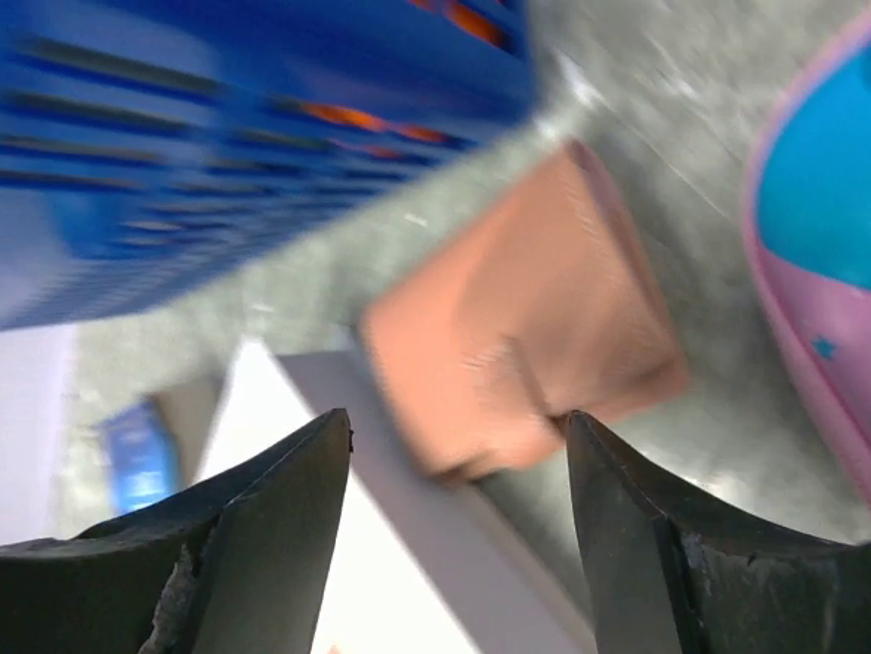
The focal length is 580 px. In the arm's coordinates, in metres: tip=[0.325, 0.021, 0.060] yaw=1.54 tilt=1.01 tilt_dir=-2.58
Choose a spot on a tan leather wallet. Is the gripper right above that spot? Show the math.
Tan leather wallet: at (533, 321)
Where the gripper would land: (522, 408)
Error right in the image ≈ 0.004 m
Error up in the image ≈ 0.025 m
Image right, in the arm's axes = (cos(yaw), sin(yaw)) = (cos(1.54), sin(1.54)) = (0.031, 1.000)
Image up, in the arm's axes = (-sin(yaw), cos(yaw)) = (-1.000, 0.031)
Move = error right × image right + error up × image up = 0.004 × (0.031, 1.000) + 0.025 × (-1.000, 0.031) = (-0.025, 0.005) m
New position = tip + move = (0.325, 0.021) + (-0.025, 0.005) = (0.300, 0.026) m
Distance to move = √((-0.025)² + 0.005²) = 0.025 m
Lined up (within 0.02 m)? 0.025 ≥ 0.02, so no
